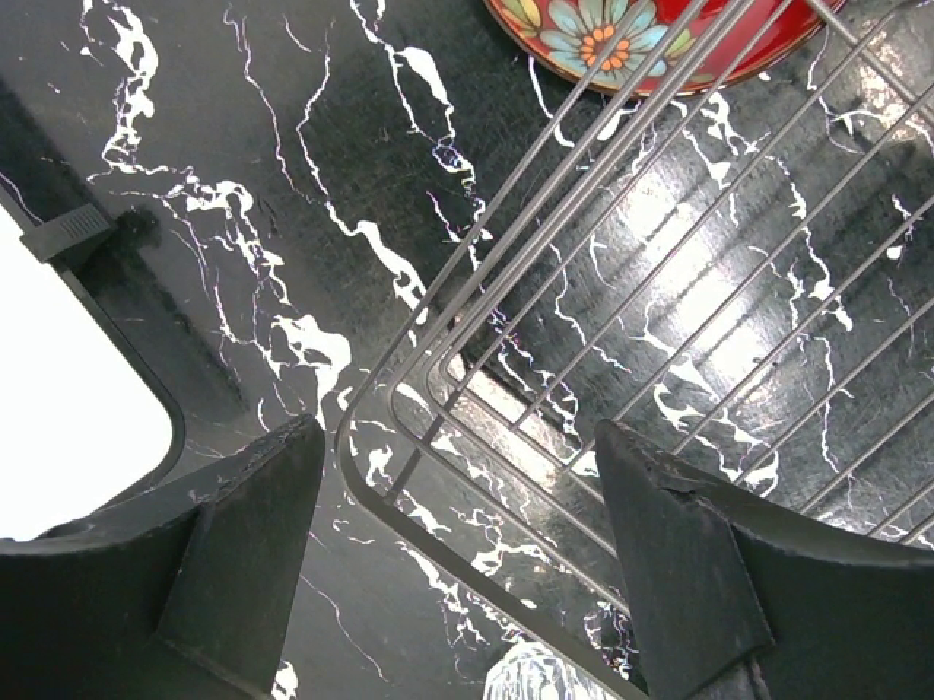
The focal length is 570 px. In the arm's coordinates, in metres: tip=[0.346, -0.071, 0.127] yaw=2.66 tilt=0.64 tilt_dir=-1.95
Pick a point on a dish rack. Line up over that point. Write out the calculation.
Dish rack: at (498, 444)
Going straight down, the gripper lands at: (484, 339)
Gap right in the image ≈ 0.008 m
Gap up in the image ≈ -0.051 m
Image right, in the arm's axes = (cos(yaw), sin(yaw)) = (cos(2.66), sin(2.66)) = (-0.886, 0.463)
Image up, in the arm's axes = (-sin(yaw), cos(yaw)) = (-0.463, -0.886)
Move = gap right × image right + gap up × image up = 0.008 × (-0.886, 0.463) + (-0.051) × (-0.463, -0.886) = (0.017, 0.049) m
New position = tip + move = (0.346, -0.071) + (0.017, 0.049) = (0.363, -0.022) m
Length of the move = √(0.017² + 0.049²) = 0.052 m
Lined up before moving (within 0.02 m)? 0.052 ≥ 0.02, so no
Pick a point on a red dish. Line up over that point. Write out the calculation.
Red dish: at (562, 32)
Going straight down, the gripper lands at: (484, 339)
Gap right in the image ≈ 0.029 m
Gap up in the image ≈ 0.124 m
Image right, in the arm's axes = (cos(yaw), sin(yaw)) = (cos(2.66), sin(2.66)) = (-0.886, 0.463)
Image up, in the arm's axes = (-sin(yaw), cos(yaw)) = (-0.463, -0.886)
Move = gap right × image right + gap up × image up = 0.029 × (-0.886, 0.463) + 0.124 × (-0.463, -0.886) = (-0.083, -0.096) m
New position = tip + move = (0.346, -0.071) + (-0.083, -0.096) = (0.263, -0.167) m
Length of the move = √((-0.083)² + (-0.096)²) = 0.127 m
Lined up before moving (within 0.02 m)? 0.127 ≥ 0.02, so no
